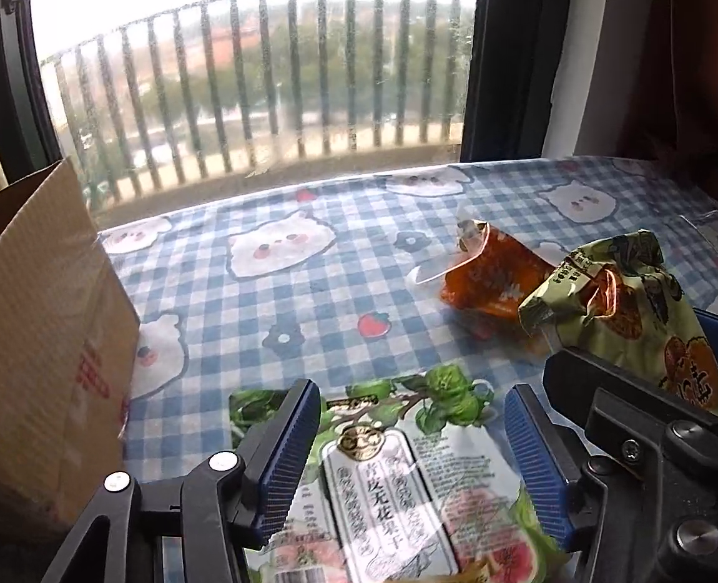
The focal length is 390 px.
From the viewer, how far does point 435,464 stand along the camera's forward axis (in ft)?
0.631

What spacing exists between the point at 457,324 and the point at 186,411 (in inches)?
7.86

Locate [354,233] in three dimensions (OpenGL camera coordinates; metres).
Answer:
(-0.005, 0.053, -0.354)

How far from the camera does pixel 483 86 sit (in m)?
0.546

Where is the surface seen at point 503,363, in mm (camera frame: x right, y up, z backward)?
(96, -49, -243)

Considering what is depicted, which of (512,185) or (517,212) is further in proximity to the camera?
(512,185)

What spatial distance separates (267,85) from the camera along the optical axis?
55.2 cm

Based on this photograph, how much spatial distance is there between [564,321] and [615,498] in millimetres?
49

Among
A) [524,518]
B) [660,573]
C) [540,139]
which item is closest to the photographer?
[660,573]

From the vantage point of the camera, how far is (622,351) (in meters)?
0.086

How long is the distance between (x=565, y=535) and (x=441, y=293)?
0.215 metres

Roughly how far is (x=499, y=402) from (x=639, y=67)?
1.918ft

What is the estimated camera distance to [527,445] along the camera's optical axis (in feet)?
0.294

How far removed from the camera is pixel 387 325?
0.900ft

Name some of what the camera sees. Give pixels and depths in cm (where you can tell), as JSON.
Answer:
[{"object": "cardboard box", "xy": [32, 329]}, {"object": "counter", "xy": [344, 304], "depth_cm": 29.2}, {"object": "fig snack bag", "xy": [388, 504], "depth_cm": 17.5}, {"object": "orange packet", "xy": [482, 279], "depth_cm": 26.1}]

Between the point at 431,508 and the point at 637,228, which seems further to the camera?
the point at 637,228

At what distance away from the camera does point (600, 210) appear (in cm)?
37.8

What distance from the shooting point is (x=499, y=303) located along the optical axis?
257 mm
